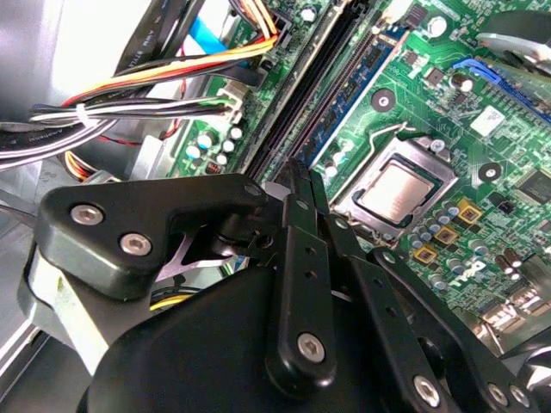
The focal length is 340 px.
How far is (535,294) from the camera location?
22.1 cm

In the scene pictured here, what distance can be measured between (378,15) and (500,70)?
55 mm

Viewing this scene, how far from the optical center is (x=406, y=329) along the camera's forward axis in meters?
0.084

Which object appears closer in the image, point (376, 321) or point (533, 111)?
point (376, 321)

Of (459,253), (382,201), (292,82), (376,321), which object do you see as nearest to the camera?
(376,321)

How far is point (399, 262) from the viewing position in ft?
0.406

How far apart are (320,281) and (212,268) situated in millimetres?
184

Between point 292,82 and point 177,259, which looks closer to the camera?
point 177,259

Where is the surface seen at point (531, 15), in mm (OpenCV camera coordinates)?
(81, -60, 107)

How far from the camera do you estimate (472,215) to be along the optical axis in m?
0.196

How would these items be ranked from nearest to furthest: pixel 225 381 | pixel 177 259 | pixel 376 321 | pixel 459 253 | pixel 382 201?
1. pixel 225 381
2. pixel 376 321
3. pixel 177 259
4. pixel 382 201
5. pixel 459 253

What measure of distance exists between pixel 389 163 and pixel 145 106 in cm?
12.6

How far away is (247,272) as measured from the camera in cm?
8.9

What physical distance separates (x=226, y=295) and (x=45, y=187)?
148mm

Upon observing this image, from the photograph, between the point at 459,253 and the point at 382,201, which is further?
the point at 459,253

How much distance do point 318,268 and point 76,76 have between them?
7.44 inches

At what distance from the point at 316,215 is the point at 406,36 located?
0.316 ft

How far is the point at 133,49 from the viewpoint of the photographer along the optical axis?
12.1 cm

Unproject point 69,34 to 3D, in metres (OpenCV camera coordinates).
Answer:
(-0.113, -0.093, 0.185)

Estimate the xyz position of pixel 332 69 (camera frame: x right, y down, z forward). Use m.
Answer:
(0.028, -0.065, 0.165)

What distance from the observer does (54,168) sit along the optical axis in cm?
17.4

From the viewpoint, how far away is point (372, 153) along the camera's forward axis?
0.611ft

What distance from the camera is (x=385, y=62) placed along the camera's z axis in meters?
0.162
